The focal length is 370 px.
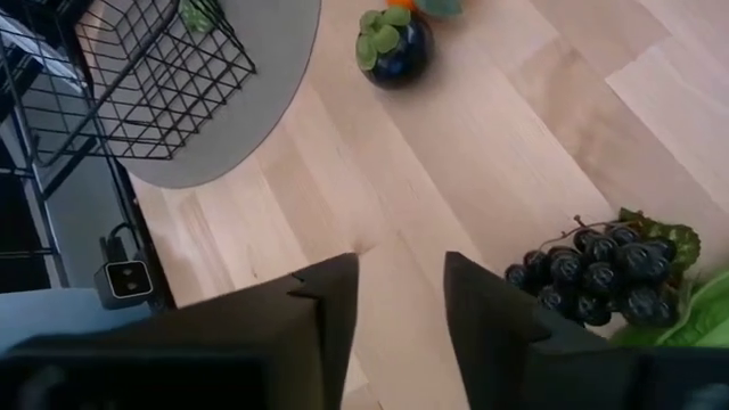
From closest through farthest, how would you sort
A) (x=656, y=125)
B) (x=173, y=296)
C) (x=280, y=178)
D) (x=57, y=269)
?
(x=656, y=125) < (x=280, y=178) < (x=173, y=296) < (x=57, y=269)

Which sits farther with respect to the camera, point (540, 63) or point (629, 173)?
point (540, 63)

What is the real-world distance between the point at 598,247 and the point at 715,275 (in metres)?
0.083

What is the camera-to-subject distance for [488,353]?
0.235 feet

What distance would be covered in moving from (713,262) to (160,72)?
56.6cm

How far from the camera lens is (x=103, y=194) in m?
0.502

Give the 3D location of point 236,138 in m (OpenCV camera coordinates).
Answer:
(-0.135, -0.071, 0.403)

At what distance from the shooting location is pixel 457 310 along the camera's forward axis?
0.299ft

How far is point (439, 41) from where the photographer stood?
0.309 m

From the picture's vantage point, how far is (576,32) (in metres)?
0.263

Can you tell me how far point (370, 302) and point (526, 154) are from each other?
17.4 cm

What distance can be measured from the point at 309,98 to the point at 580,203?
0.253 metres

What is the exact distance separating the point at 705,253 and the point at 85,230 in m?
2.448

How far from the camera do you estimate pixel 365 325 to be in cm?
32.2

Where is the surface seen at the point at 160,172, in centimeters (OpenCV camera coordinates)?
(-24.7, -3.8, 45.6)

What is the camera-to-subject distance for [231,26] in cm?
41.7

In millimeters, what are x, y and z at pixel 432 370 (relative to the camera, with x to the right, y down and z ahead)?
(58, 134, 294)

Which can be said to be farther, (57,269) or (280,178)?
(57,269)

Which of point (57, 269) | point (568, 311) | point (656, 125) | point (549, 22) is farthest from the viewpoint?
point (57, 269)

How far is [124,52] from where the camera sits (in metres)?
0.505

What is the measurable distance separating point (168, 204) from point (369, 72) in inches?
12.01

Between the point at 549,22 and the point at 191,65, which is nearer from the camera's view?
the point at 549,22

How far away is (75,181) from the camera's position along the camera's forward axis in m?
2.059
